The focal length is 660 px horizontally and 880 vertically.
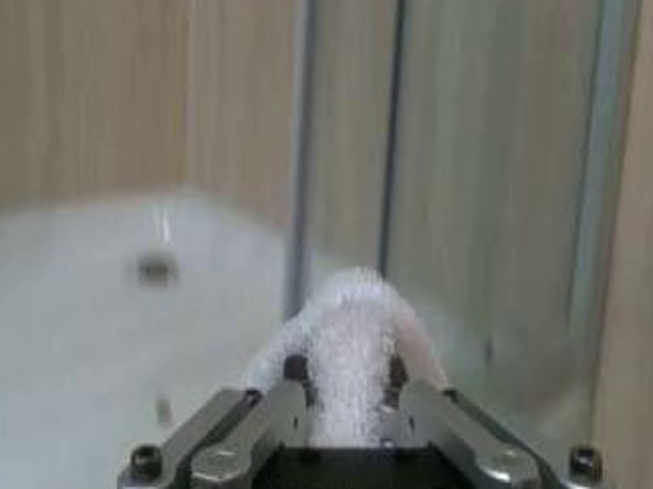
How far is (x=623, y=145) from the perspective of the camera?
673 mm

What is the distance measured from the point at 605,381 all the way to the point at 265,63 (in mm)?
568

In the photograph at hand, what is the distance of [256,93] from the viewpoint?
0.99 metres

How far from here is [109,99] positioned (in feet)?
3.33

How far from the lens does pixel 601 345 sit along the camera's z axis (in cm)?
71.7

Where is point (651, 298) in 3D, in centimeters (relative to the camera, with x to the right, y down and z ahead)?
(33.1, 4.0, 67.9)

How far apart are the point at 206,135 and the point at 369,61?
0.31 meters

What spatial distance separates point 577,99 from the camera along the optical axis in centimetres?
65.7

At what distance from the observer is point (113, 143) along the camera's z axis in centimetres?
103.9

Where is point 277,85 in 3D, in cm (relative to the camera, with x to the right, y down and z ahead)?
(-7.6, -18.5, 98.5)

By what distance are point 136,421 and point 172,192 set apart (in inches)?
18.40

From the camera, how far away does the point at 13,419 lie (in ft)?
2.20

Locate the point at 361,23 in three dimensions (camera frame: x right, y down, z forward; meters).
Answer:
(0.051, -0.241, 0.925)

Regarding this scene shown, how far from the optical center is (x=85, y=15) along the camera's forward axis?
3.161ft

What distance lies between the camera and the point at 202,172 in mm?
1087
